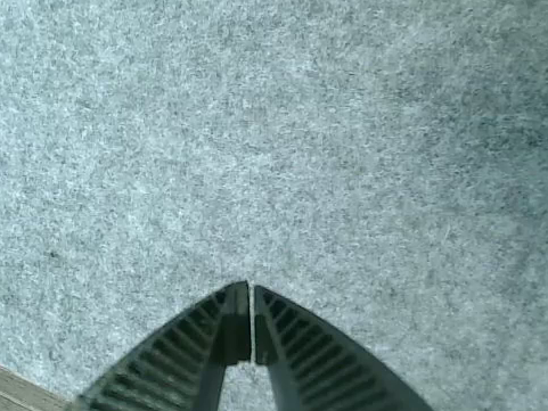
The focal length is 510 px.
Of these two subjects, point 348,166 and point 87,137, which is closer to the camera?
point 348,166

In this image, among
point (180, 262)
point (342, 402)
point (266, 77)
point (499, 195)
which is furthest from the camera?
point (180, 262)

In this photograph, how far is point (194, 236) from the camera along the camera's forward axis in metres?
0.248

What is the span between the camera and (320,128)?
220 mm

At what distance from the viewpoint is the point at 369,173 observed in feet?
0.709

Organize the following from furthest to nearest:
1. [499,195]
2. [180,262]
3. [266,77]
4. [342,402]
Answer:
1. [180,262]
2. [266,77]
3. [499,195]
4. [342,402]

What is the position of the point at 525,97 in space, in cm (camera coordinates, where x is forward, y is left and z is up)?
(19.4, -9.5, 4.1)

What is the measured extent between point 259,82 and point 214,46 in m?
0.027

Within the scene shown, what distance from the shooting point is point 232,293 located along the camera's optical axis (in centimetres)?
13.1

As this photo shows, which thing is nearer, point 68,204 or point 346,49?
point 346,49

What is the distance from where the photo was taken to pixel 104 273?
0.268 meters

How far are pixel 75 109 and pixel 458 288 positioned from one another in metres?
0.200

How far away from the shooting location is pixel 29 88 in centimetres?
26.7

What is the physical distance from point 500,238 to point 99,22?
206 millimetres

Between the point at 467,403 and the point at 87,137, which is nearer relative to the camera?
the point at 467,403

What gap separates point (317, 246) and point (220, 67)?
9.1cm

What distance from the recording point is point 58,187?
0.883 feet

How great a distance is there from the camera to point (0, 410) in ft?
4.263

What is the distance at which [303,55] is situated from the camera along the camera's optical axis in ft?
0.718

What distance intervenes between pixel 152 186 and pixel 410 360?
14.4 centimetres

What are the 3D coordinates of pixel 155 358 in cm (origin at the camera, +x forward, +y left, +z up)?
(10.3, 2.4, -3.1)

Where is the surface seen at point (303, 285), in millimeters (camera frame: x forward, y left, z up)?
(232, -13, -36)

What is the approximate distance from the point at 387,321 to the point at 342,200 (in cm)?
5.6
